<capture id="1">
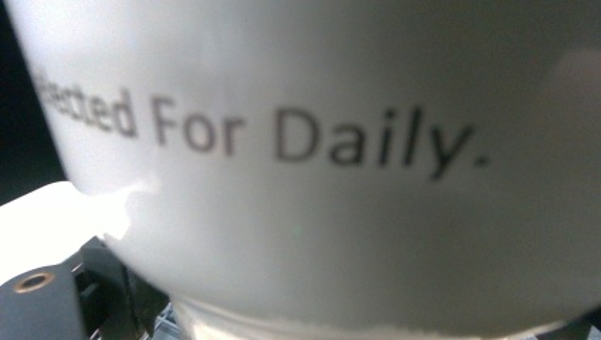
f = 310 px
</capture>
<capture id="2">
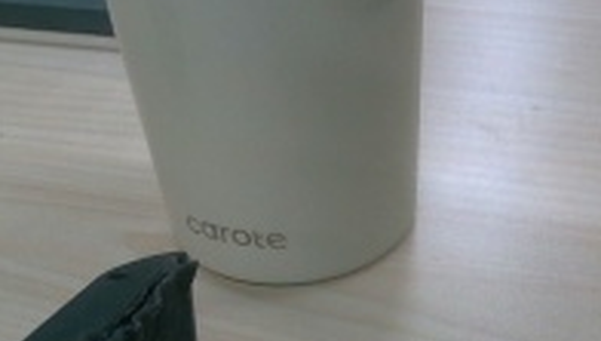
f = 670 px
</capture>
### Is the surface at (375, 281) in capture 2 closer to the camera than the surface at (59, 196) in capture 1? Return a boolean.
True

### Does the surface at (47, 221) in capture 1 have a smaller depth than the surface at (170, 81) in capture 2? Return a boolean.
False

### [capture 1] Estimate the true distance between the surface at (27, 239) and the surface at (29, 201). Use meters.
0.082 m.

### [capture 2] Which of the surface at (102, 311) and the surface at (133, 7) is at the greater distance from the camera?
The surface at (133, 7).

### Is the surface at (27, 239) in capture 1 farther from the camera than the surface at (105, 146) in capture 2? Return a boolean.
True

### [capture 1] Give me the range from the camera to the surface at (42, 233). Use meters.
0.362 m.

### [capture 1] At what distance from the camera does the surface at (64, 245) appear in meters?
0.348 m.

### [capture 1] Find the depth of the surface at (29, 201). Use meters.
0.409 m.

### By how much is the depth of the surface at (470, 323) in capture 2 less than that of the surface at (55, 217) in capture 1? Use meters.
0.217 m.

